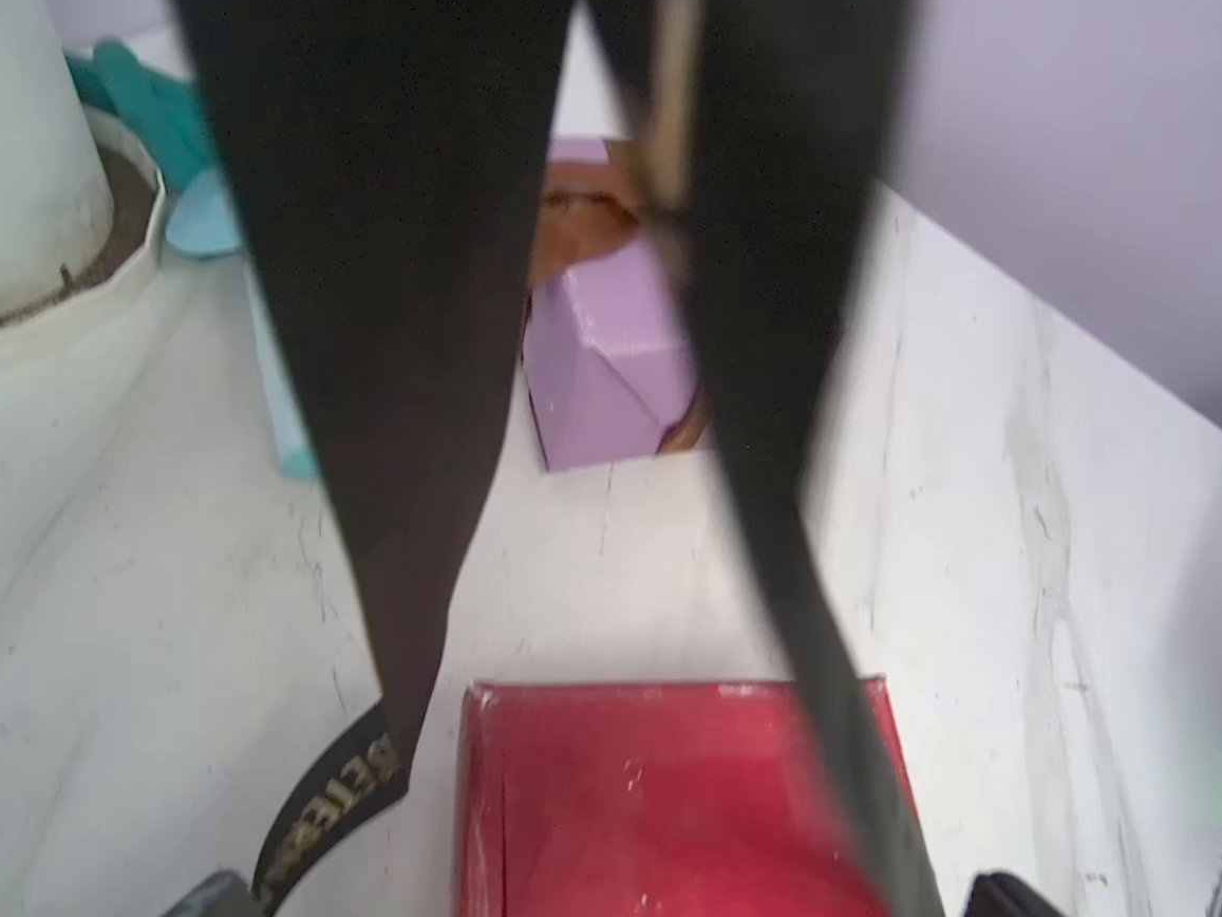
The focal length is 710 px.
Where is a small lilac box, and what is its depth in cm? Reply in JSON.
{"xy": [606, 345], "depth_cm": 28.3}
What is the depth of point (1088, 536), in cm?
40.0
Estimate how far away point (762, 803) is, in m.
0.208
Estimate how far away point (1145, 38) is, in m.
0.446
